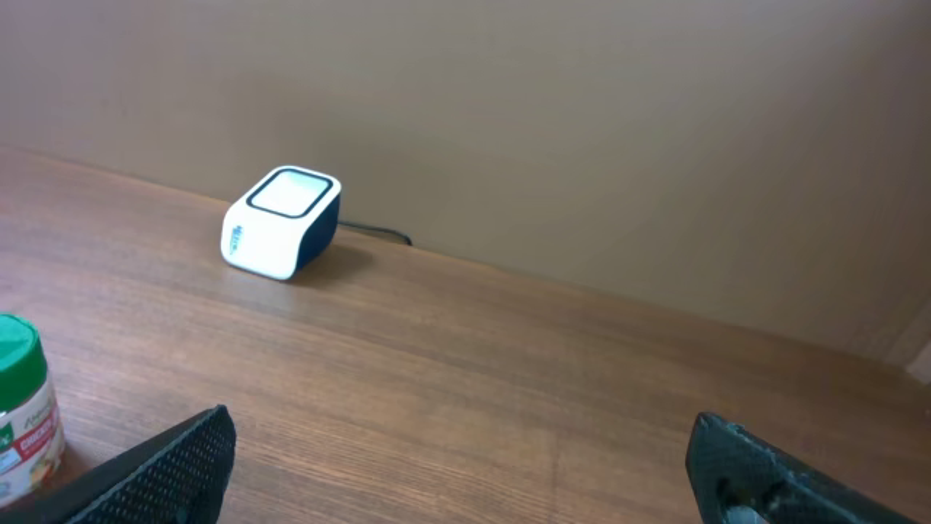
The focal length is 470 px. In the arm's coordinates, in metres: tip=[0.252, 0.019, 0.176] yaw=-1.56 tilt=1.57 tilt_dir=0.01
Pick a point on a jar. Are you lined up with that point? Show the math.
Jar: at (31, 424)
Going straight down, the gripper lands: below the picture
Offset right in the picture ≈ -0.196 m
Offset up in the picture ≈ 0.111 m
Picture right, in the arm's axes = (cos(yaw), sin(yaw)) = (cos(-1.56), sin(-1.56)) = (0.011, -1.000)
Picture up, in the arm's axes = (-sin(yaw), cos(yaw)) = (1.000, 0.011)
Move = offset right × picture right + offset up × picture up = -0.196 × (0.011, -1.000) + 0.111 × (1.000, 0.011) = (0.109, 0.197) m
New position = tip + move = (0.252, 0.019) + (0.109, 0.197) = (0.361, 0.216) m
Distance to move = √(0.109² + 0.197²) = 0.225 m
Lined up (within 0.02 m)? 0.225 ≥ 0.02, so no
